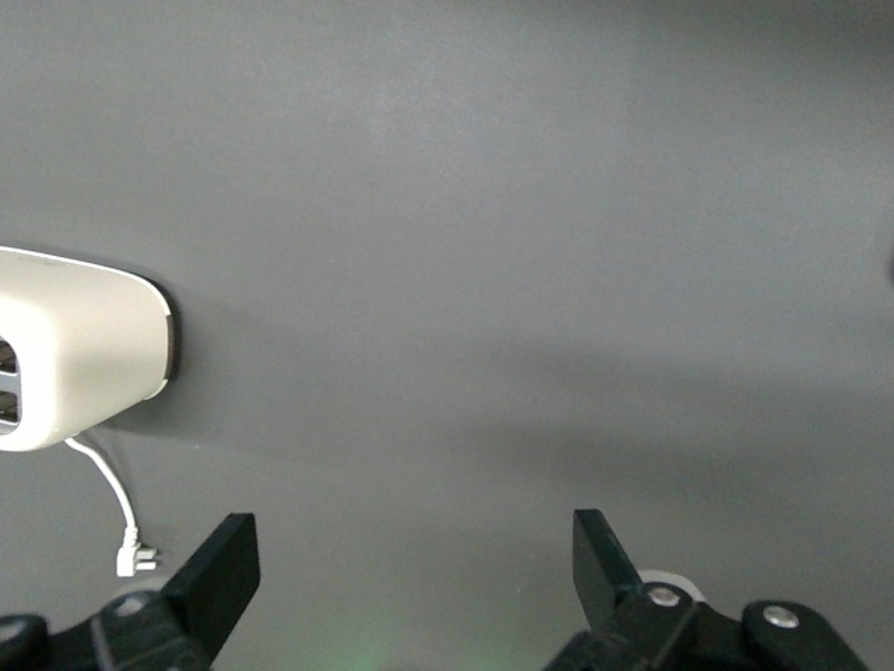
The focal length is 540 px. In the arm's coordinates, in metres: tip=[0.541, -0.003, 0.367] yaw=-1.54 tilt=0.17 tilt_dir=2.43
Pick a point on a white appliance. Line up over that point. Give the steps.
White appliance: pixel (70, 365)
Going straight down, the gripper lands at: (484, 323)
Offset right in the picture ≈ -0.322 m
Offset up in the picture ≈ -0.007 m
Picture right, in the arm's axes = (cos(yaw), sin(yaw)) = (cos(-1.54), sin(-1.54)) = (0.031, -1.000)
Picture up, in the arm's axes = (-sin(yaw), cos(yaw)) = (1.000, 0.031)
Move = offset right × picture right + offset up × picture up = -0.322 × (0.031, -1.000) + (-0.007) × (1.000, 0.031) = (-0.017, 0.322) m
Target = tip + move = (0.541, -0.003) + (-0.017, 0.322) = (0.524, 0.319) m
Distance to move = √((-0.017)² + 0.322²) = 0.322 m
Lined up before moving (within 0.02 m)? 0.322 ≥ 0.02, so no
